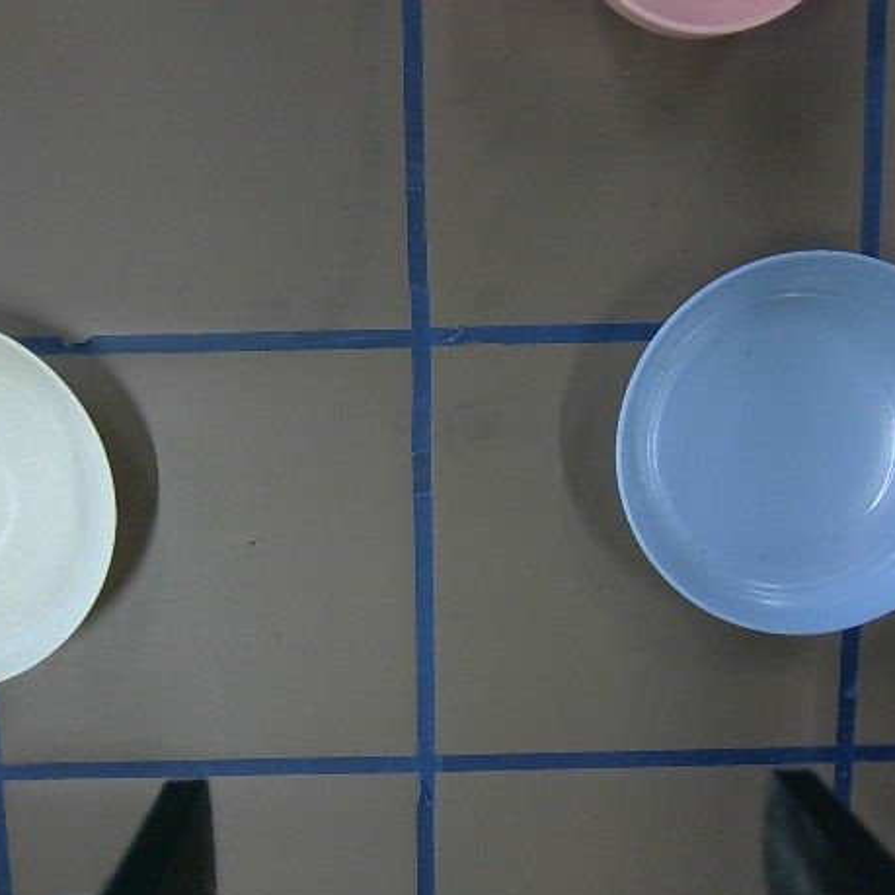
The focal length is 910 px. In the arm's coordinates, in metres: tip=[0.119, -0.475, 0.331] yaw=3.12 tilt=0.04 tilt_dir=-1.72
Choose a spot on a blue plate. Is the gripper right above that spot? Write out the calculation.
Blue plate: pixel (808, 443)
Where the gripper would land: (436, 530)
Offset right in the image ≈ 0.201 m
Offset up in the image ≈ 0.044 m
Image right, in the arm's axes = (cos(yaw), sin(yaw)) = (cos(3.12), sin(3.12)) = (-1.000, 0.022)
Image up, in the arm's axes = (-sin(yaw), cos(yaw)) = (-0.022, -1.000)
Move = offset right × image right + offset up × image up = 0.201 × (-1.000, 0.022) + 0.044 × (-0.022, -1.000) = (-0.202, -0.040) m
New position = tip + move = (0.119, -0.475) + (-0.202, -0.040) = (-0.083, -0.515) m
Length of the move = √((-0.202)² + (-0.040)²) = 0.206 m
Lined up (within 0.02 m)? 0.206 ≥ 0.02, so no
